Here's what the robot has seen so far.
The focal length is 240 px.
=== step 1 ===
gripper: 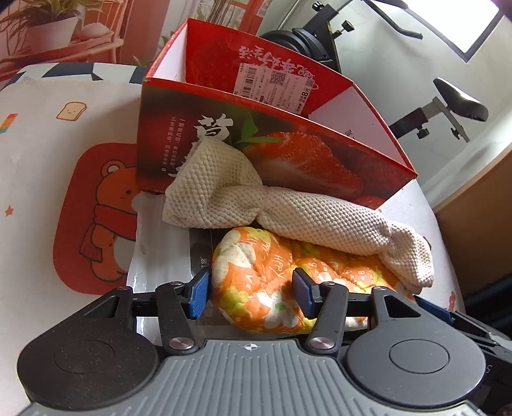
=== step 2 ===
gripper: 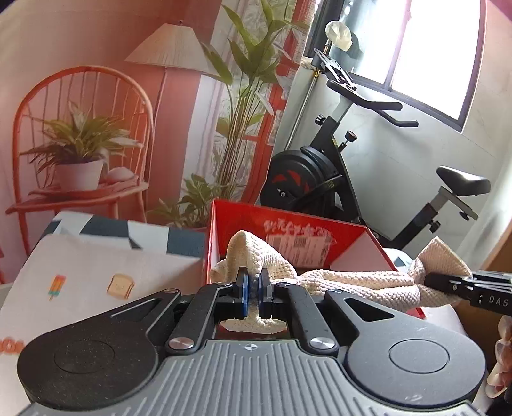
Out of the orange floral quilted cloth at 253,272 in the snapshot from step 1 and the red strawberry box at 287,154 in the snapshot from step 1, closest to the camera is the orange floral quilted cloth.
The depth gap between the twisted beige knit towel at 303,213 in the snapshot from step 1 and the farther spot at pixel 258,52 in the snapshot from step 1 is 13.6 cm.
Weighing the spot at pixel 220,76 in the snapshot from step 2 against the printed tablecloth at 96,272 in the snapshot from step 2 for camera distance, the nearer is the printed tablecloth at 96,272 in the snapshot from step 2.
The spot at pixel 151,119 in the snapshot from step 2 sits 58.4 cm from the camera.
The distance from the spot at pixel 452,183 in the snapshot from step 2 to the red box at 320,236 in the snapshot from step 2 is 66.4 cm.
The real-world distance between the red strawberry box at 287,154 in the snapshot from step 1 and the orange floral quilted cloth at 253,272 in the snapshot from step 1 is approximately 9.9 cm.
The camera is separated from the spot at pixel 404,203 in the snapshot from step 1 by 42.2 cm.
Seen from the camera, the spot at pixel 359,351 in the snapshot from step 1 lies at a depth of 5.3 cm.
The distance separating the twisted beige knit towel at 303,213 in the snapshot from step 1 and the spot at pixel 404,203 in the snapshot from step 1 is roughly 37.5 cm.
